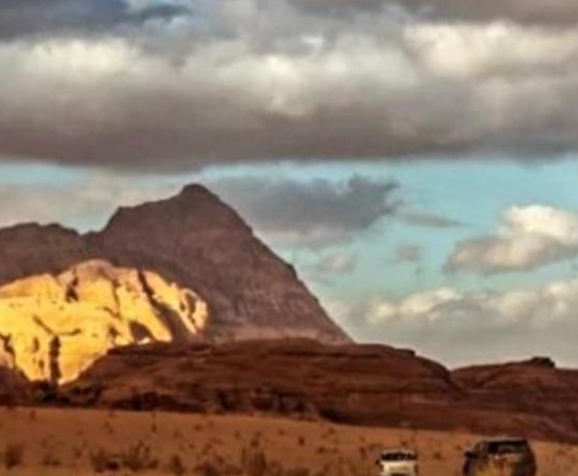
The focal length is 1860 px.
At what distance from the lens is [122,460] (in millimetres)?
72208

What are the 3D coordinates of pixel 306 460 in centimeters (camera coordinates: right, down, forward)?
(73, 935, 7812)

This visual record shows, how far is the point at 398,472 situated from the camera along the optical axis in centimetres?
5710

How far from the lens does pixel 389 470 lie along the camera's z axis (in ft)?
188

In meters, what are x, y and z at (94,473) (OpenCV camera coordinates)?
(-6.66, 8.08, 63.57)

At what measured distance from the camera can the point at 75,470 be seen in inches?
2610

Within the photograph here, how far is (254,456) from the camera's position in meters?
70.2

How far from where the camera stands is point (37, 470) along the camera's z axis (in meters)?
63.9

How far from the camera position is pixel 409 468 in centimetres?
5712

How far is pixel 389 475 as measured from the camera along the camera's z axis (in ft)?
188

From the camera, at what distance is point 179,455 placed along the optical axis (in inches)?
3092
